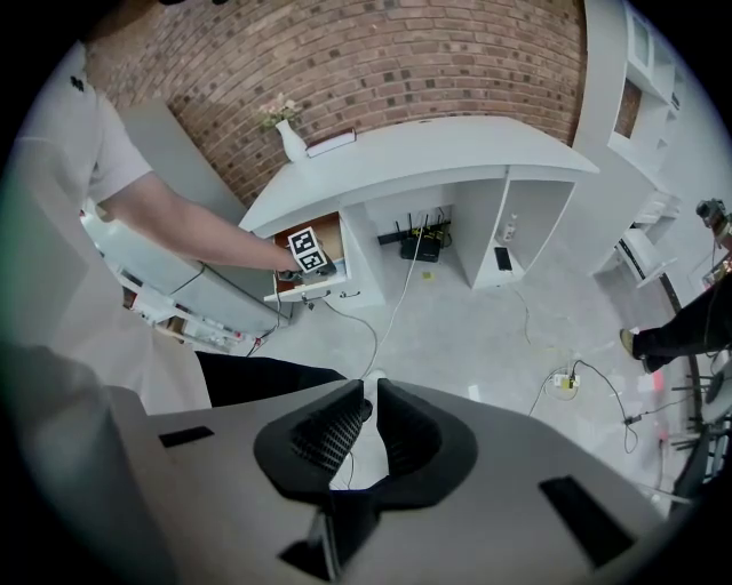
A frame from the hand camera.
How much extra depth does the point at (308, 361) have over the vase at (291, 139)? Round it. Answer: Around 42 cm, I think.
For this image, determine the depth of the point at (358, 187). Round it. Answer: Roughly 44 cm.
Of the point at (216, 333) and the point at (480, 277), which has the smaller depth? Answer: The point at (480, 277) is closer to the camera.
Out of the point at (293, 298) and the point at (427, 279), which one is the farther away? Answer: Looks like the point at (427, 279).
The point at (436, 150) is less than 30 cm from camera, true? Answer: Nope.
